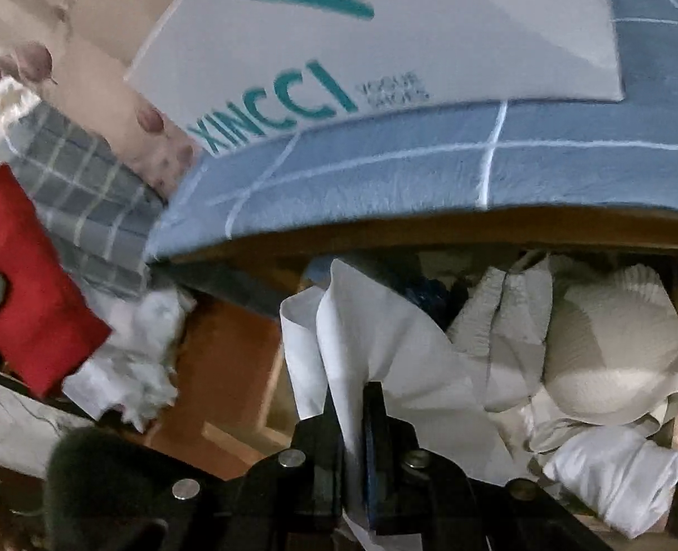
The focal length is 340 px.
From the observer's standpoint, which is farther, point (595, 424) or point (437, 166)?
point (595, 424)

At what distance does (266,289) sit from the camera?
0.41m

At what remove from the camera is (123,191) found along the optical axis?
842mm

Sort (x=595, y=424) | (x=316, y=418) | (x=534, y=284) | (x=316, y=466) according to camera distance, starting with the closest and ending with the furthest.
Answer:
(x=316, y=466) → (x=316, y=418) → (x=595, y=424) → (x=534, y=284)

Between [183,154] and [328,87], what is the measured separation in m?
0.64

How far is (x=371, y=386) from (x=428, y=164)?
0.08m

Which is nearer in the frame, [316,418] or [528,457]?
[316,418]

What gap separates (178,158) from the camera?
67.2cm

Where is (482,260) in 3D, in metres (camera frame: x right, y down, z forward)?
(0.144, -0.017, 0.326)

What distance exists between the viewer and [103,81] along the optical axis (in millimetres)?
493

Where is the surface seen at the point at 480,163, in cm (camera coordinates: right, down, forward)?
(4.5, -3.7, 9.9)

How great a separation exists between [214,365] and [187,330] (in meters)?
0.24

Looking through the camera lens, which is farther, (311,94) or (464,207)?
(311,94)

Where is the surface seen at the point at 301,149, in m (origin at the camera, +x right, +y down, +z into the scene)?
(-0.022, -0.072, 0.185)

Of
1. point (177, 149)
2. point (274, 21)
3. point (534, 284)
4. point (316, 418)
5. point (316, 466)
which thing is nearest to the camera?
point (316, 466)

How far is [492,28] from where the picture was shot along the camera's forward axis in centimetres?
8.9

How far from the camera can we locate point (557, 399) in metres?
0.21

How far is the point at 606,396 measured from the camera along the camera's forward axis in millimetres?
160

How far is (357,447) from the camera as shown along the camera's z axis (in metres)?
0.09

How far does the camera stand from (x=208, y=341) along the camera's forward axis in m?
1.06

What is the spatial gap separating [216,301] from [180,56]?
104.6 cm

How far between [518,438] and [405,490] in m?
0.23

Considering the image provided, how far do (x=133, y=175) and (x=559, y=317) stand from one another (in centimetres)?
105.9
